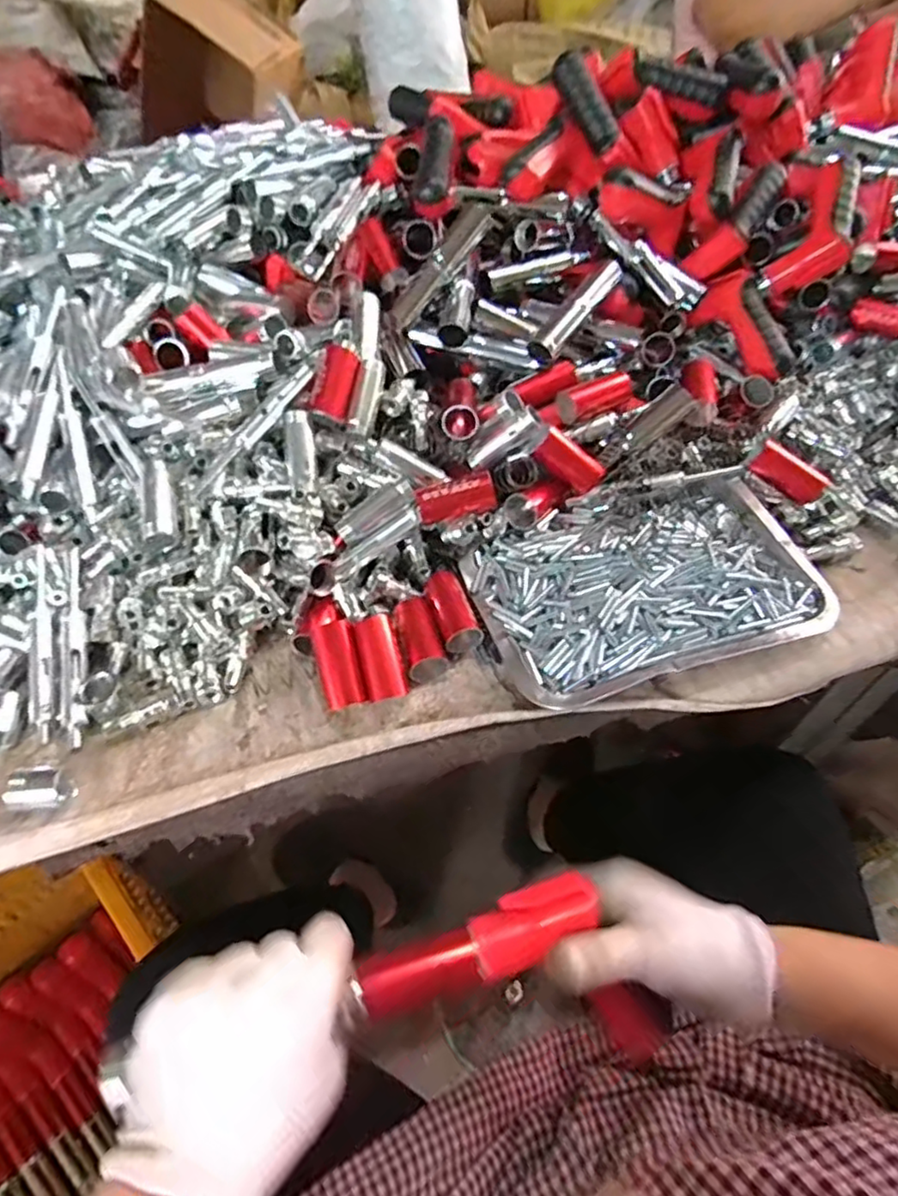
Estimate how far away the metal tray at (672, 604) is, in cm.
49.2
